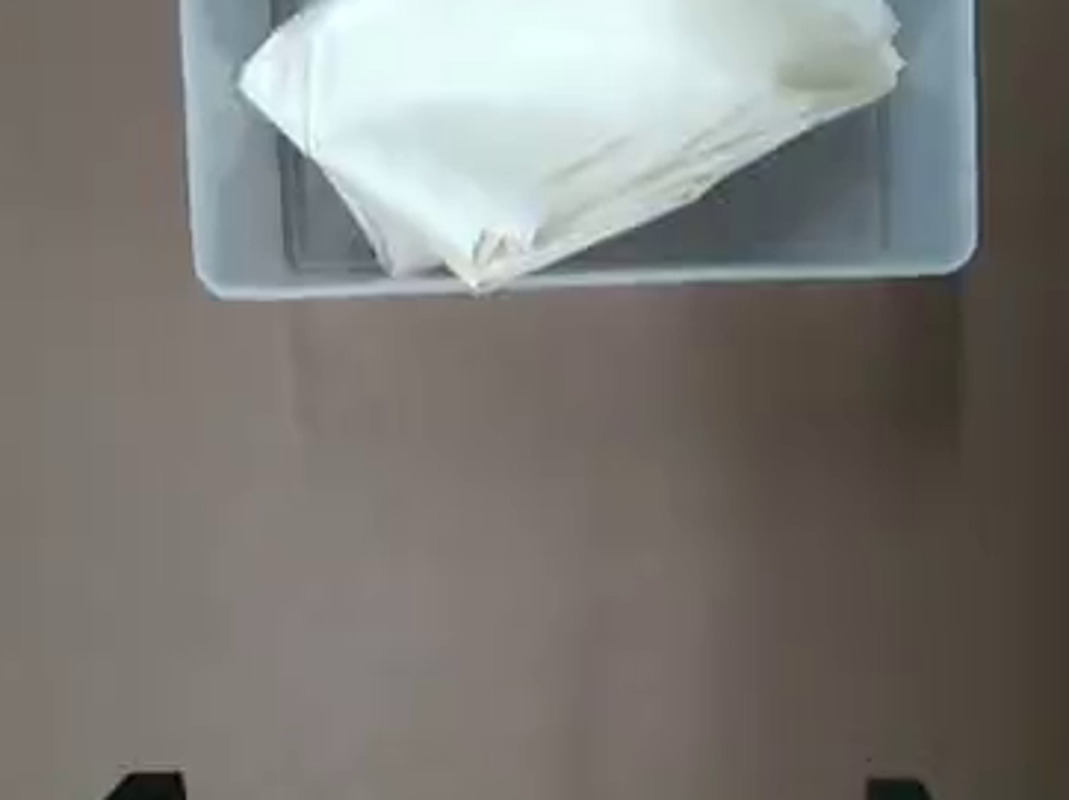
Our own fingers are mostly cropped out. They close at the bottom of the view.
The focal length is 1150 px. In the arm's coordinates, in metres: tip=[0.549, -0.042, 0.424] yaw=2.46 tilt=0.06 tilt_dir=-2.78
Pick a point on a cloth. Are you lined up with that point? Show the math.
Cloth: at (630, 1)
Spot straight below the gripper: (566, 458)
Offset right in the picture: about 0.029 m
Offset up in the picture: about 0.202 m
Picture right, in the arm's axes = (cos(yaw), sin(yaw)) = (cos(2.46), sin(2.46)) = (-0.777, 0.630)
Picture up, in the arm's axes = (-sin(yaw), cos(yaw)) = (-0.630, -0.777)
Move = offset right * picture right + offset up * picture up = 0.029 * (-0.777, 0.630) + 0.202 * (-0.630, -0.777) = (-0.150, -0.139) m
Goal = tip + move = (0.549, -0.042) + (-0.150, -0.139) = (0.399, -0.181) m
Distance to move = sqrt((-0.150)^2 + (-0.139)^2) = 0.205 m
Lined up (within 0.02 m)? 0.205 >= 0.02, so no
